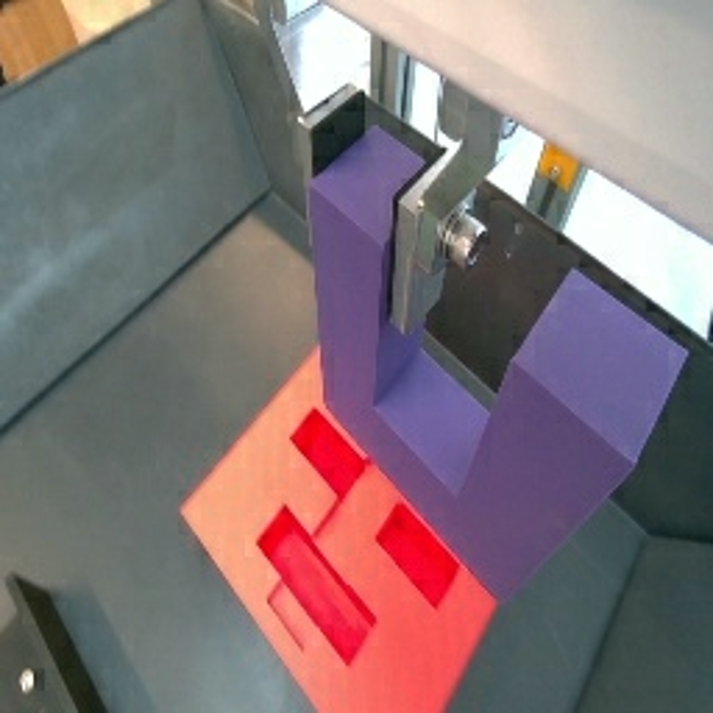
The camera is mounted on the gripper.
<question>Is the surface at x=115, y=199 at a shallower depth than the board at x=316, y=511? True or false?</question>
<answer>False</answer>
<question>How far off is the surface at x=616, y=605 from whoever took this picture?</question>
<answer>It's roughly 38.6 cm from the lens.</answer>
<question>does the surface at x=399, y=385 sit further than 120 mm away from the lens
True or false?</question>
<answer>True</answer>
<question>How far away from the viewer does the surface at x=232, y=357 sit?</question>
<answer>It's 49.3 cm away.</answer>
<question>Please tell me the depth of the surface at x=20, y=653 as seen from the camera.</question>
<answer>36.5 cm, roughly.</answer>
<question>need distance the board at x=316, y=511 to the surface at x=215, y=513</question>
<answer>approx 8.5 cm</answer>
